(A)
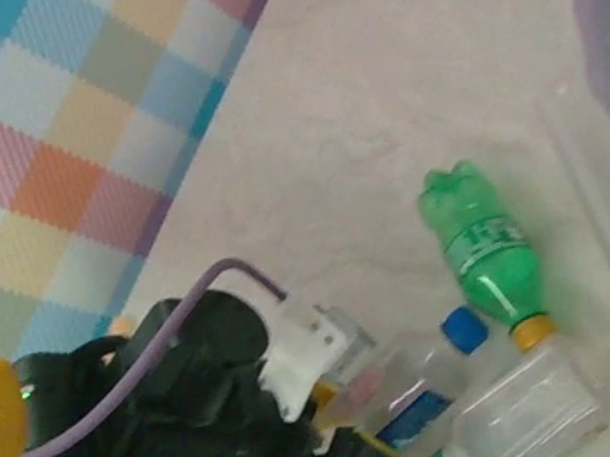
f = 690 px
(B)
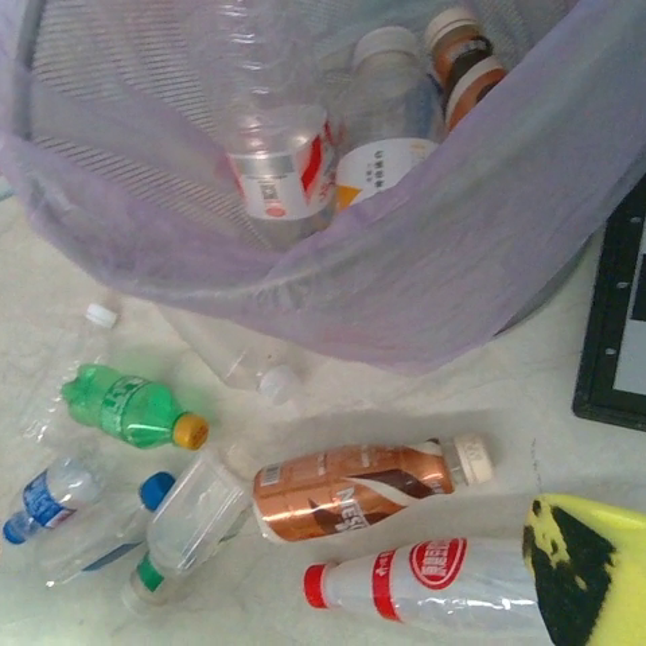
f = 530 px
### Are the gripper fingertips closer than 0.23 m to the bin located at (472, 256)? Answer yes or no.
yes

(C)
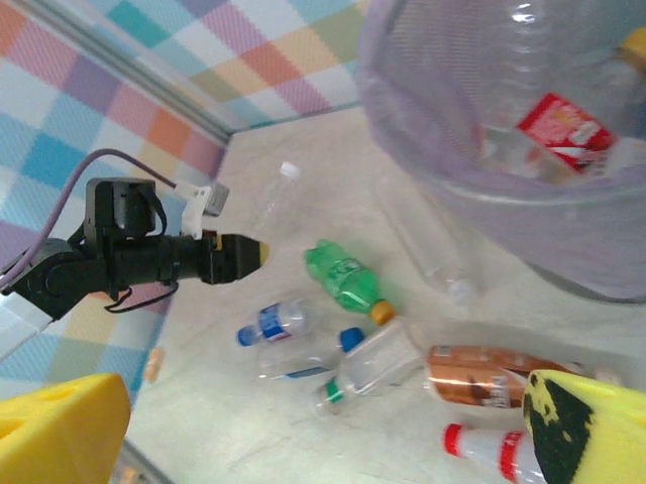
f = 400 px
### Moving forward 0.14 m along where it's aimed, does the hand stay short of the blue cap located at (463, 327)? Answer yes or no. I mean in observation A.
yes

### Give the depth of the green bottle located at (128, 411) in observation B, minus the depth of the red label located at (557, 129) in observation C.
0.20 m

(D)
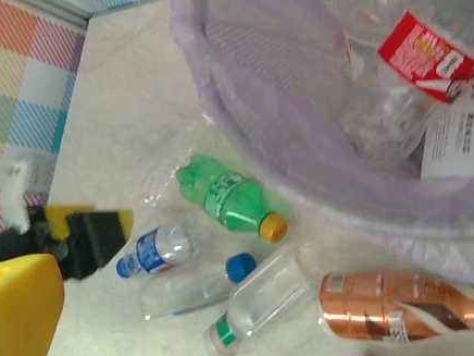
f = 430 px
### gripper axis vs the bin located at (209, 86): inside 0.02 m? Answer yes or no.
no

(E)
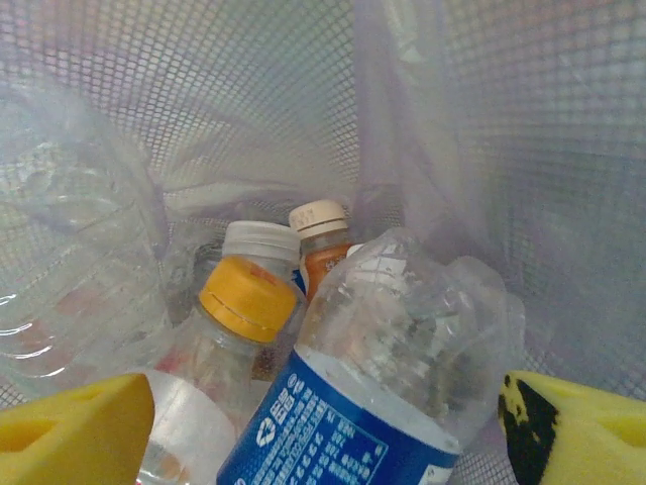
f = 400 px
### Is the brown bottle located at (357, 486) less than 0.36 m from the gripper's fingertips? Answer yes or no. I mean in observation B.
yes

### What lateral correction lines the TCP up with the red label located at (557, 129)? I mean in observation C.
0.16 m right

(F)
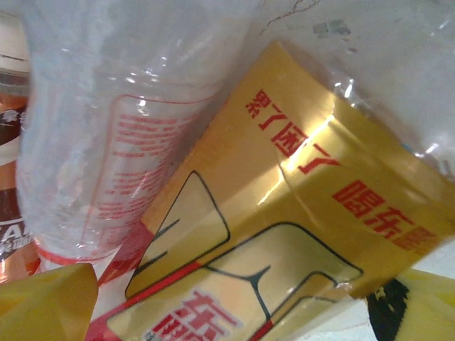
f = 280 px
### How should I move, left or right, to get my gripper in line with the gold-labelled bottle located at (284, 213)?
right

